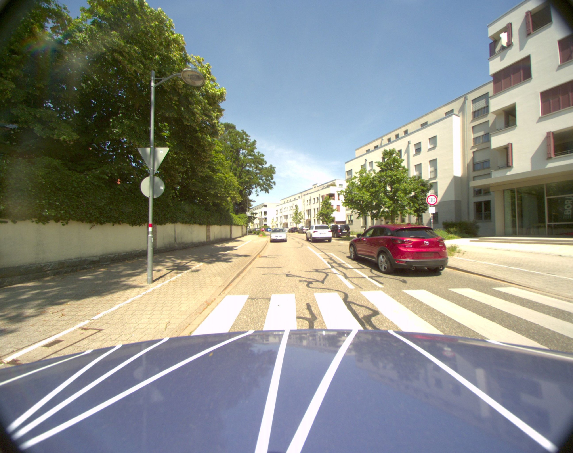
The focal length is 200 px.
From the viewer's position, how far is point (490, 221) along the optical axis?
2141 cm

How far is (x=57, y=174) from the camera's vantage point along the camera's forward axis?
19.5 ft

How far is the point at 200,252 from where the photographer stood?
11.8 m

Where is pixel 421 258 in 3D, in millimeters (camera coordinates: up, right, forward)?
(-710, 3199, 4825)

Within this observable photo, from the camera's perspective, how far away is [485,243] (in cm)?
1308

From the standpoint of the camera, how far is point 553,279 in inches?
213

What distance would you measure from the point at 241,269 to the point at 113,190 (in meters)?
5.71

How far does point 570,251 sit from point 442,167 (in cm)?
1792

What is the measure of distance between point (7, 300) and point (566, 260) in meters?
17.4

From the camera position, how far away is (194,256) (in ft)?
33.3

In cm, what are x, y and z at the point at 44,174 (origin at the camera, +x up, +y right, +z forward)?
(158, -711, 587)

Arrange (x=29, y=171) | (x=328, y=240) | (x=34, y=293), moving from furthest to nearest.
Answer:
(x=328, y=240), (x=29, y=171), (x=34, y=293)

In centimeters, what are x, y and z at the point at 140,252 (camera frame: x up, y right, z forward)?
(-107, -656, 894)

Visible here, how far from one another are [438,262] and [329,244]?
12131mm

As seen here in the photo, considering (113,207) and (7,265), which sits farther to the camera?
(113,207)

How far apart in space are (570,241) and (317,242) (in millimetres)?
14705

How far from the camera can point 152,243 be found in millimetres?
9597

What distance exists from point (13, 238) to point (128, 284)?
2936mm

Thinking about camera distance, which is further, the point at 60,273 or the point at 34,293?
the point at 60,273

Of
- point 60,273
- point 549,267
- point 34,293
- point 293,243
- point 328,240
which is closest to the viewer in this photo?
point 34,293

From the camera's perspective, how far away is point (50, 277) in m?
5.89

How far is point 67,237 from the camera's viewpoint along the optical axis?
20.9ft
